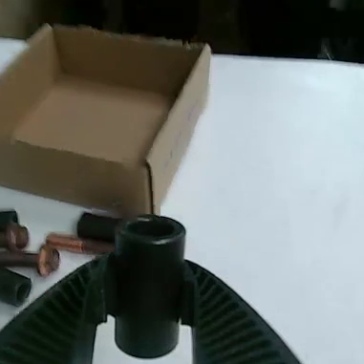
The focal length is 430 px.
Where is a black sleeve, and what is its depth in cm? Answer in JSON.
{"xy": [150, 242], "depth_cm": 12.5}
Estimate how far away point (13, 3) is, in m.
1.130
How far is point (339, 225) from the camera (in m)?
0.295
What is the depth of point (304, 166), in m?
0.334
